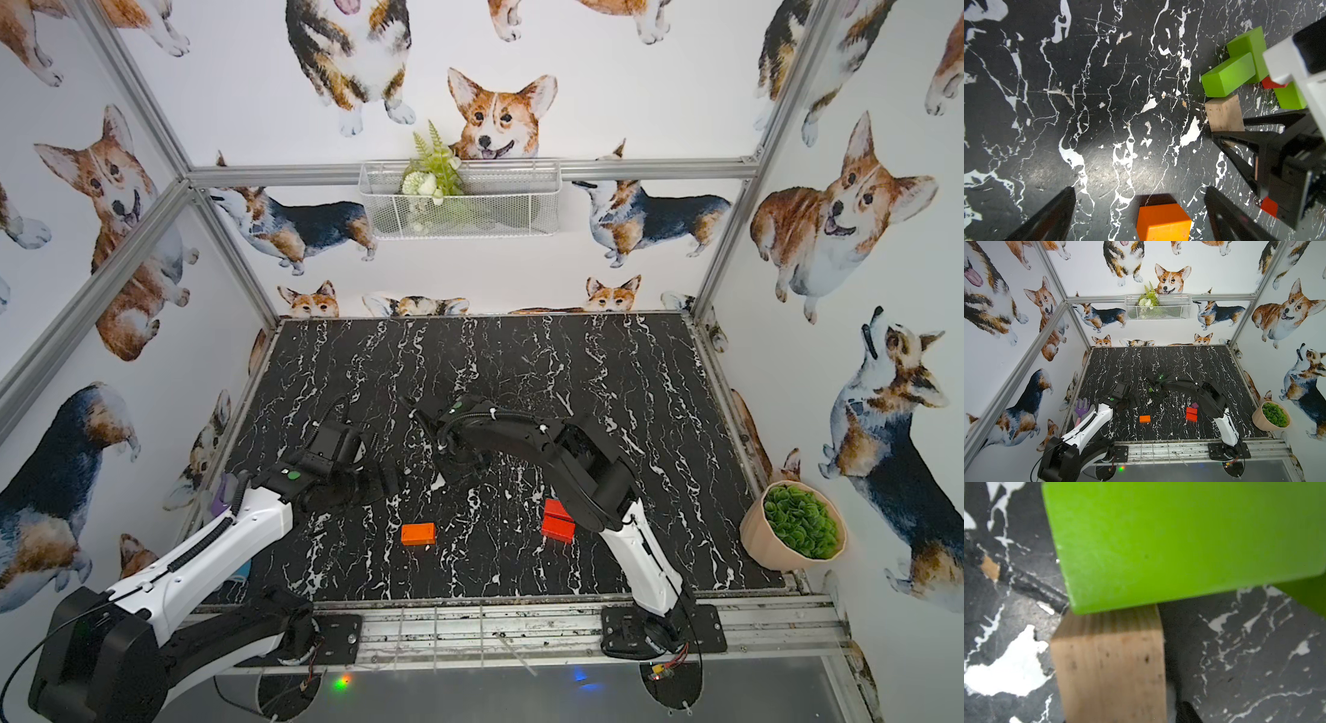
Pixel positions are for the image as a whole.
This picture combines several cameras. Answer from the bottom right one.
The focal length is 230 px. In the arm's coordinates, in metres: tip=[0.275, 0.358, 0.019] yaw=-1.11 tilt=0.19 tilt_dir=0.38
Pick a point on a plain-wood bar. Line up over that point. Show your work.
Plain-wood bar: at (1115, 695)
Spot straight below the gripper: (1148, 716)
Gap right in the image ≈ -0.011 m
Gap up in the image ≈ 0.032 m
Image right, in the arm's axes = (cos(yaw), sin(yaw)) = (cos(-1.11), sin(-1.11)) = (0.445, -0.896)
Image up, in the arm's axes = (-sin(yaw), cos(yaw)) = (0.896, 0.445)
Move = gap right × image right + gap up × image up = -0.011 × (0.445, -0.896) + 0.032 × (0.896, 0.445) = (0.024, 0.024) m
Goal = tip + move = (0.275, 0.358) + (0.024, 0.024) = (0.299, 0.382) m
Length of the move = √(0.024² + 0.024²) = 0.034 m
Already lined up (within 0.02 m)? 0.034 ≥ 0.02, so no
